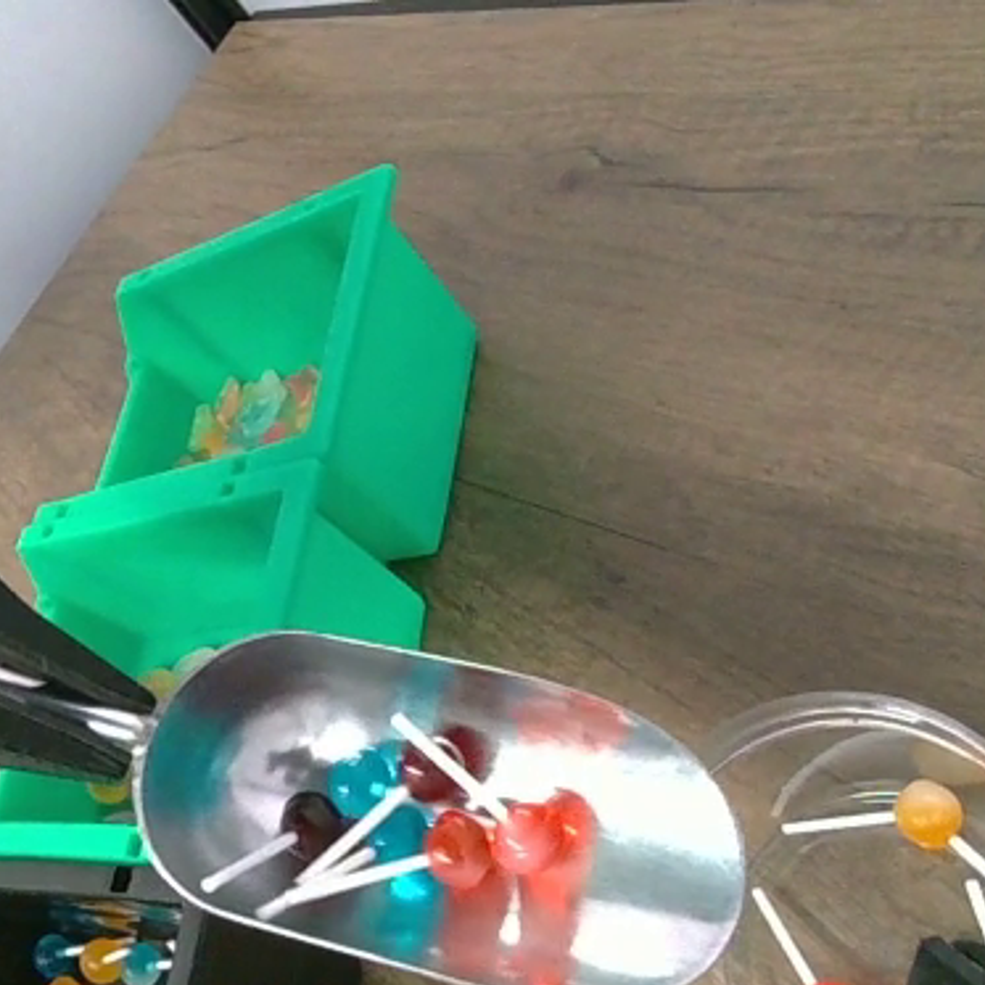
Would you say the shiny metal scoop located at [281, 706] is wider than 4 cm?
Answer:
Yes.
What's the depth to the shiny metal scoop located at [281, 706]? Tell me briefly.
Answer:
Depth: 21.6 cm.
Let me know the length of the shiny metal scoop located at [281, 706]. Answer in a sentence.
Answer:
I make the shiny metal scoop located at [281, 706] about 11.7 cm.
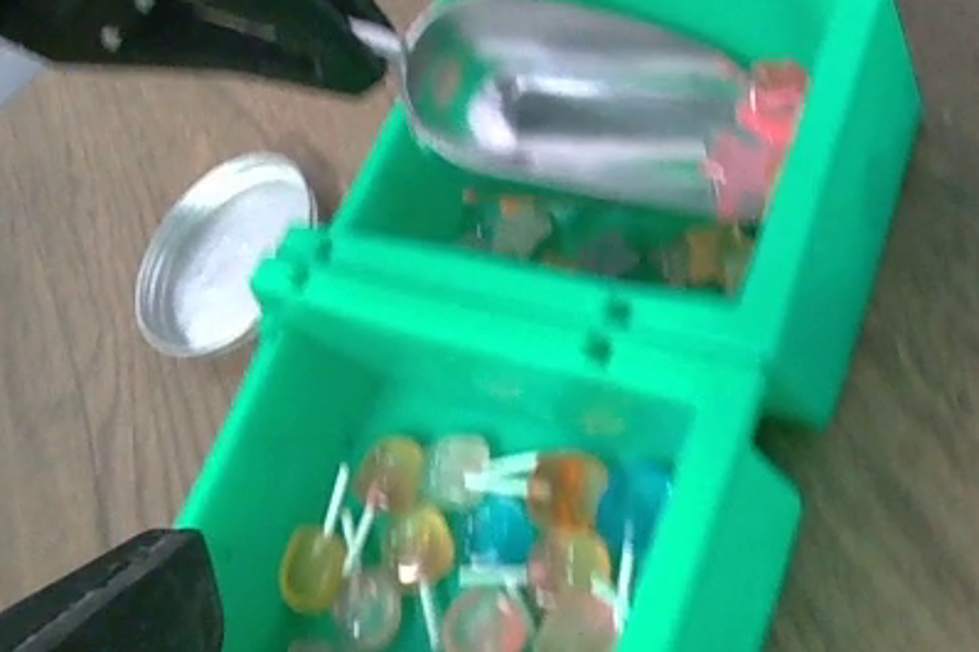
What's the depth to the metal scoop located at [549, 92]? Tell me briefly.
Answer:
Depth: 27.0 cm.
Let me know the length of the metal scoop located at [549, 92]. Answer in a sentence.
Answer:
I make the metal scoop located at [549, 92] about 9.3 cm.
